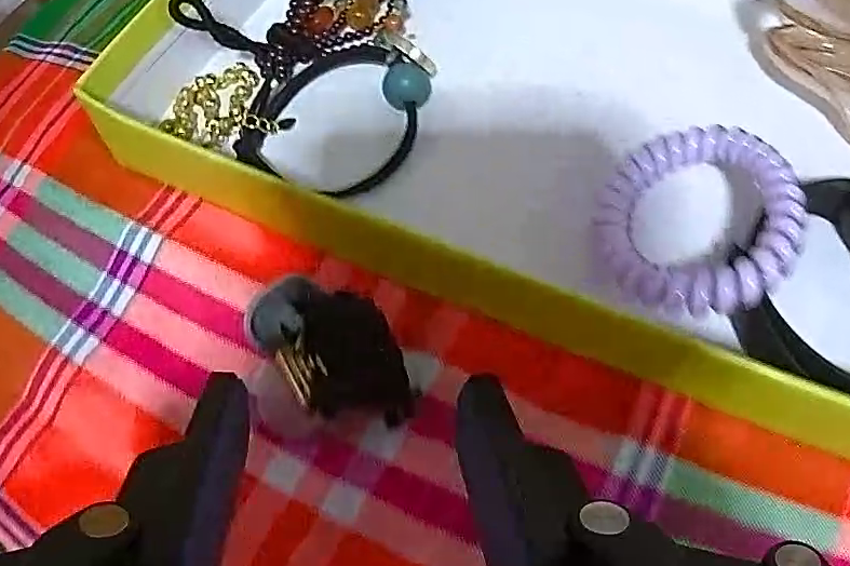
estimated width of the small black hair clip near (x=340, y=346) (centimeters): 2.6
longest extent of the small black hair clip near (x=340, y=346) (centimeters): 4.2
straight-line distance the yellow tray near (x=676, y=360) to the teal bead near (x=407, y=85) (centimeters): 10.0
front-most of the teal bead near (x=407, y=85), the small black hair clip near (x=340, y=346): small black hair clip
